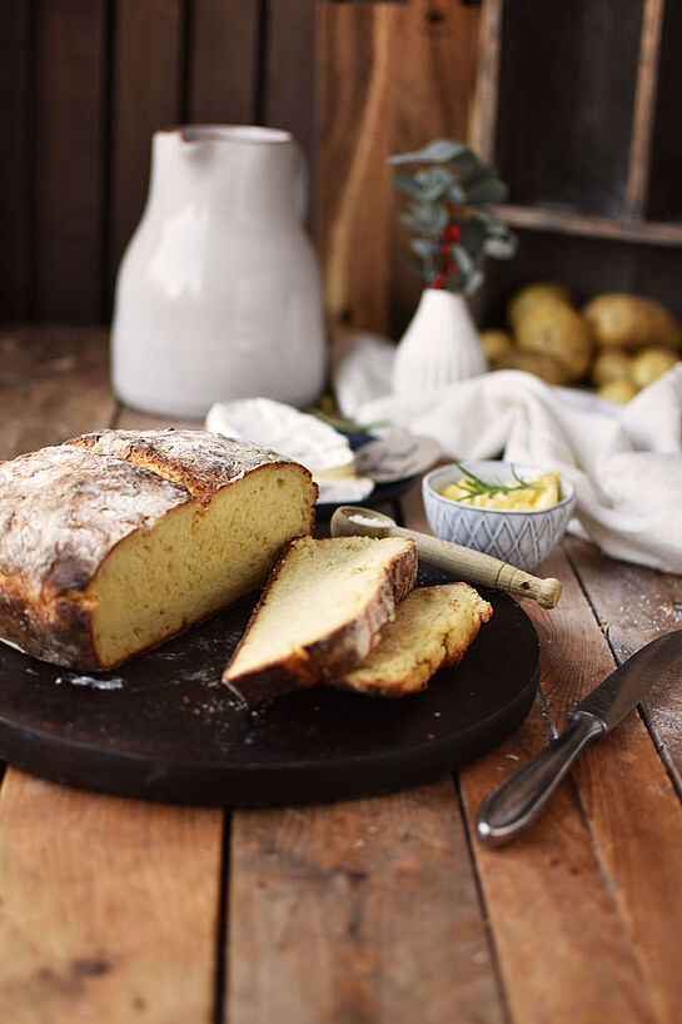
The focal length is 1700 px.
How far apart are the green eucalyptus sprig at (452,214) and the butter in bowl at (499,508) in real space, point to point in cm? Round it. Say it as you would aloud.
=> forty centimetres
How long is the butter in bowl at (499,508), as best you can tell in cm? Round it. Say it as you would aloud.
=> nine centimetres
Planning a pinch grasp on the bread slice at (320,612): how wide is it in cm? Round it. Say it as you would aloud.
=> seven centimetres
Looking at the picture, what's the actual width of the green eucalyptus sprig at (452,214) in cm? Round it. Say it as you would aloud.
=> eight centimetres
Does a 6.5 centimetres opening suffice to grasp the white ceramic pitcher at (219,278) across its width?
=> no
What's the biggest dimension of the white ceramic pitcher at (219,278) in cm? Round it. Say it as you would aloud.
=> twenty-two centimetres
